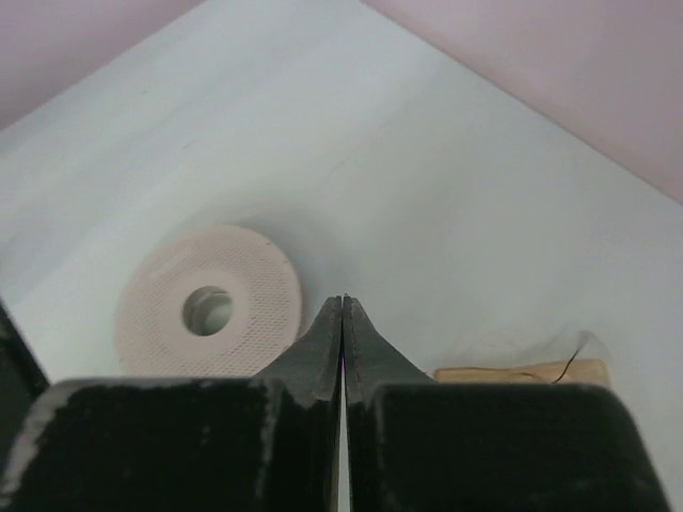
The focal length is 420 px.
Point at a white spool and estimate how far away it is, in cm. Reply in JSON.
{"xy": [209, 306], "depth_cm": 47.5}
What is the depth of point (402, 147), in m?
0.578
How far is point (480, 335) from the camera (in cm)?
47.0
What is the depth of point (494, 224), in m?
0.523
